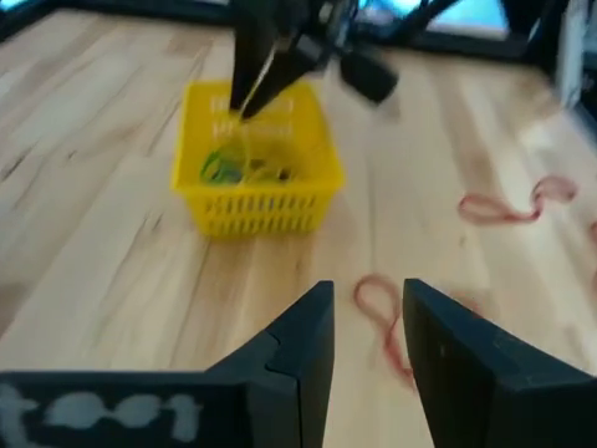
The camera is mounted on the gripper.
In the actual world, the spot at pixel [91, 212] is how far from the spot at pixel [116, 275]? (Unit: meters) 0.071m or so.
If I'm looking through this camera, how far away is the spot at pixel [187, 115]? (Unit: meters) Roughly 0.331m from the viewpoint.
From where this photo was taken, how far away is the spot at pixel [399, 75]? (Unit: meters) It's roughly 0.546m from the lens.
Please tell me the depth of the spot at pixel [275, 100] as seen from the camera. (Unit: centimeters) I'd estimate 37.8cm.
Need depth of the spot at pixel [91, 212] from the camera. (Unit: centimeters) 32.4cm from the camera.
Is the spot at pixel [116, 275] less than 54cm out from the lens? Yes
